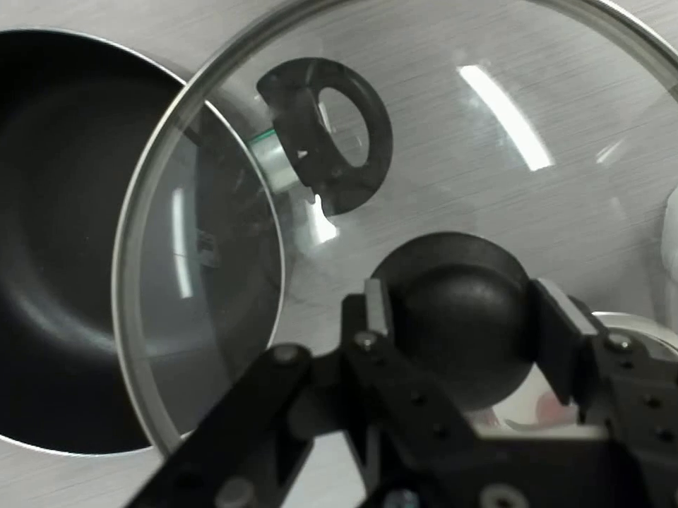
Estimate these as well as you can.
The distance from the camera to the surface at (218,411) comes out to 10.2 cm.
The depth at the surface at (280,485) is 10.8 cm.
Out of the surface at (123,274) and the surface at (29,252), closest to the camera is the surface at (123,274).
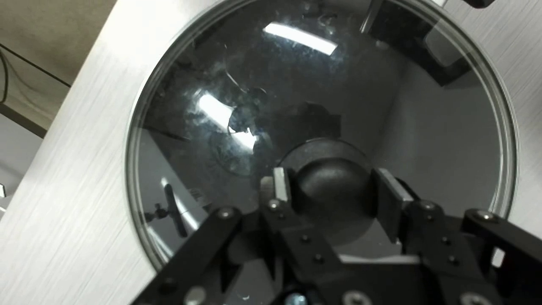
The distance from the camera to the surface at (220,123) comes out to 20.8 cm.
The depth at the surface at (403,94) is 20.6 cm.
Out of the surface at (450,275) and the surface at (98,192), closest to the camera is the surface at (450,275).
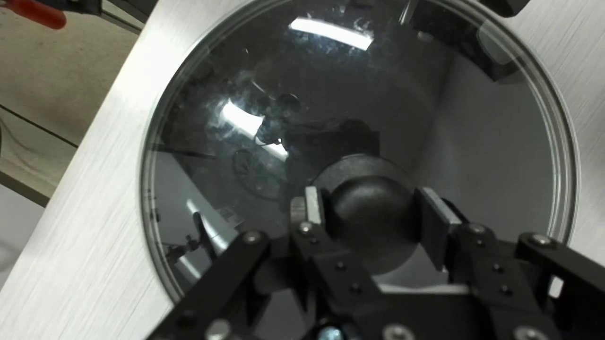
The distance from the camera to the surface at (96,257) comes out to 31.9 cm.
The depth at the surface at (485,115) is 20.7 cm.
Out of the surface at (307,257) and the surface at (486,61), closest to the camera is the surface at (307,257).
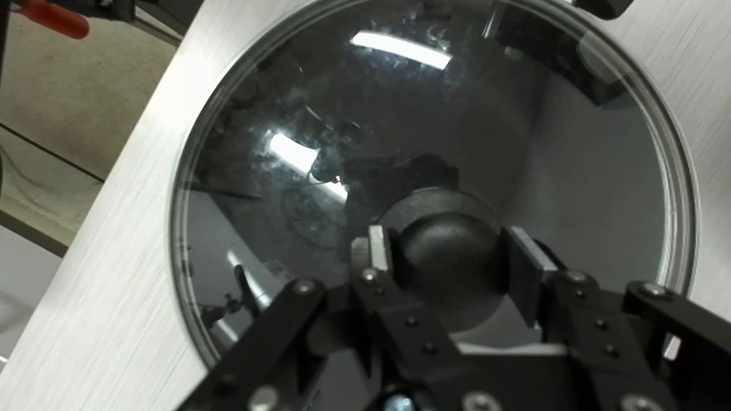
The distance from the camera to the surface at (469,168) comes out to 21.0 cm.
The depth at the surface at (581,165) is 21.0 cm.
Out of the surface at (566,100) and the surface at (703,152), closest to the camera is the surface at (566,100).
